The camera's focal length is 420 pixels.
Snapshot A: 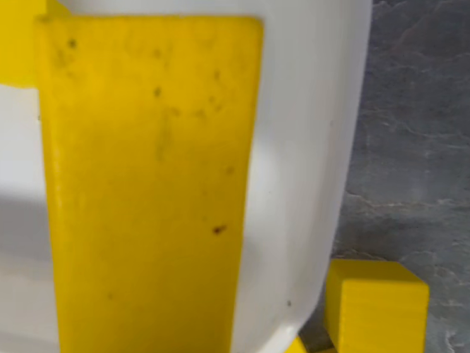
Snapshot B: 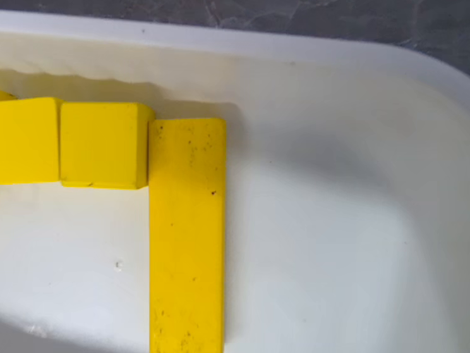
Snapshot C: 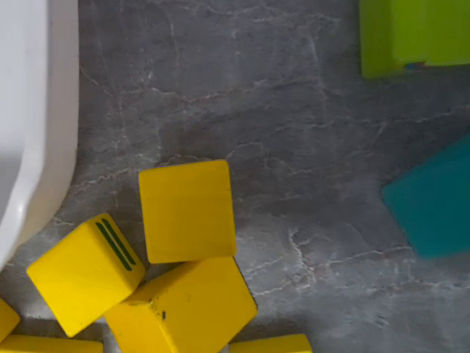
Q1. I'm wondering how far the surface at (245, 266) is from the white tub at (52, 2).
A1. About 11.2 cm, straight-line.

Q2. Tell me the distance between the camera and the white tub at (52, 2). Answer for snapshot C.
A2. Approximately 10.2 cm.

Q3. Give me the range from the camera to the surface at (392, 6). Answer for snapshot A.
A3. It's roughly 19.5 cm from the lens.

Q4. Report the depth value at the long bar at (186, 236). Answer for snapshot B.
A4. Looks like 16.5 cm.

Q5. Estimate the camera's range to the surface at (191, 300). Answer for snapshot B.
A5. 16.6 cm.

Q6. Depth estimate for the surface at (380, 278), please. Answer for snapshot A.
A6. About 17.5 cm.

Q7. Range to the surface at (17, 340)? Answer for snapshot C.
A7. About 16.2 cm.

